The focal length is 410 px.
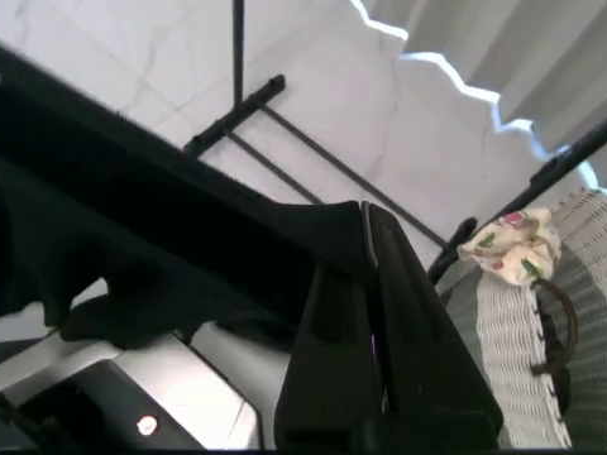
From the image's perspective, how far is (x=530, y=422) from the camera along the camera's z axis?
59.2 cm

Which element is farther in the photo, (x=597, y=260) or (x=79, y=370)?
(x=597, y=260)

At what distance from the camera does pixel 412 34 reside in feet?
4.615

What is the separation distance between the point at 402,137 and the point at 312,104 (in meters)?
0.302

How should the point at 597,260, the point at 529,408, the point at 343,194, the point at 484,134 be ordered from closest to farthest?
the point at 529,408
the point at 597,260
the point at 343,194
the point at 484,134

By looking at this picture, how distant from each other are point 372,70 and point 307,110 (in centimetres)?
30.7

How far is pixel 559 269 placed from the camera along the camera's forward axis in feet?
2.829

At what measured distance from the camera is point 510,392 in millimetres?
629

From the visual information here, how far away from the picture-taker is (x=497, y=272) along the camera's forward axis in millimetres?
603

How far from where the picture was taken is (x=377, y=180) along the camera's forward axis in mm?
1203

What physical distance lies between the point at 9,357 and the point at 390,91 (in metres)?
1.219

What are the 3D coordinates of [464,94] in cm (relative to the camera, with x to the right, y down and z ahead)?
(56.9, -47.0, 141.1)

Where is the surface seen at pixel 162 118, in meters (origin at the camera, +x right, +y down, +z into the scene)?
(-0.393, -0.306, 1.170)

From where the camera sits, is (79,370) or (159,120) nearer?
(79,370)

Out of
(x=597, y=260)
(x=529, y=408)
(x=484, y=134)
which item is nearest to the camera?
(x=529, y=408)

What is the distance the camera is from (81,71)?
1.192 m

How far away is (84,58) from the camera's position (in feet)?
3.972

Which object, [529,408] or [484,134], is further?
[484,134]

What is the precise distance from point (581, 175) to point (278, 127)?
40.50 inches

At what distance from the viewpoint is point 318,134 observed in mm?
1237

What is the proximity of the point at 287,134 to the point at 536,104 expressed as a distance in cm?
81.8

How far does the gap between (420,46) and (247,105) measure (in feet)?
2.251

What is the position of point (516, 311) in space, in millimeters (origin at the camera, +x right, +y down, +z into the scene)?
(329, 130, 611)
